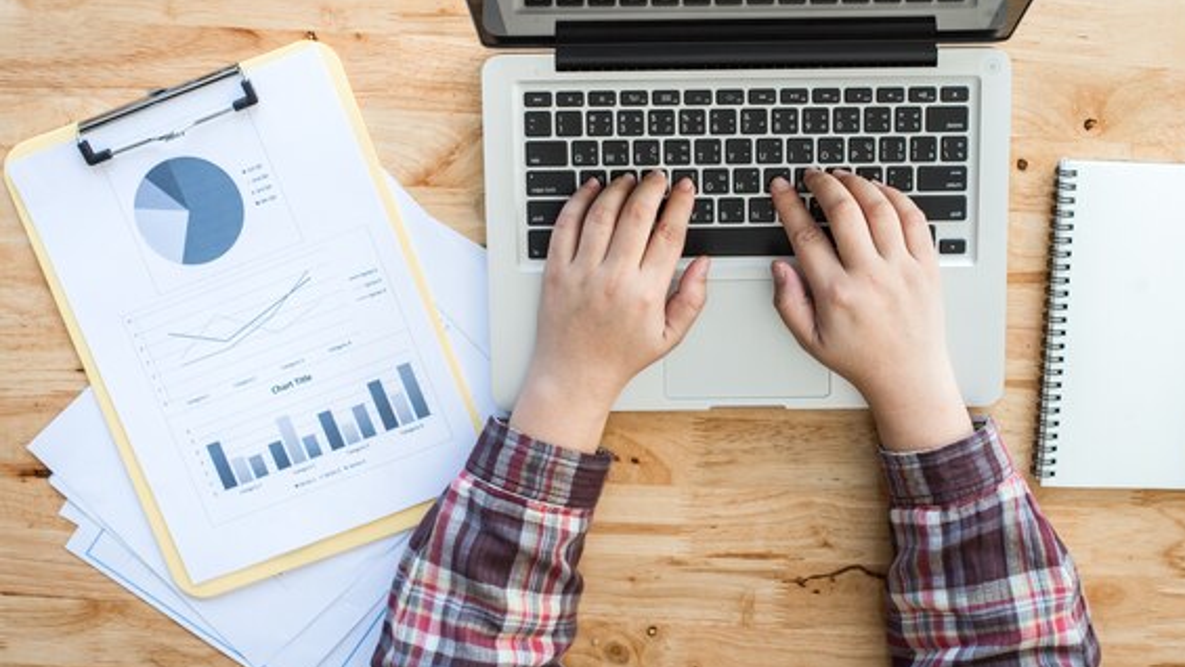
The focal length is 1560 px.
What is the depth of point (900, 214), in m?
0.96
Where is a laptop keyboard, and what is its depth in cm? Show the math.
Location: (749, 152)
Endpoints: (523, 152), (967, 152)
Span in pixels = 967 - 523 = 444 px
Physical span ~ 27.6 cm
Depth = focal length * physical span / span in pixels = 1560 * 27.6 / 444 = 97.0 cm
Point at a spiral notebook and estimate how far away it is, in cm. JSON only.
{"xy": [1160, 324], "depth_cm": 99.5}
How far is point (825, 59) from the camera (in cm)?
95.6
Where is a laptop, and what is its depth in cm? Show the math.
Location: (753, 110)
Endpoints: (483, 116), (1005, 97)
Span in pixels = sqrt((1005 - 483)**2 + (116 - 97)**2) = 522 px
Physical span ~ 32.3 cm
Depth = focal length * physical span / span in pixels = 1560 * 32.3 / 522 = 96.5 cm
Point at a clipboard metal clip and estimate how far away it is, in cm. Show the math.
Location: (158, 99)
Endpoints: (78, 145), (250, 82)
Span in pixels = sqrt((250 - 78)**2 + (145 - 82)**2) = 183 px
Physical span ~ 11.7 cm
Depth = focal length * physical span / span in pixels = 1560 * 11.7 / 183 = 99.7 cm
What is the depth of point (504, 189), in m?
0.97
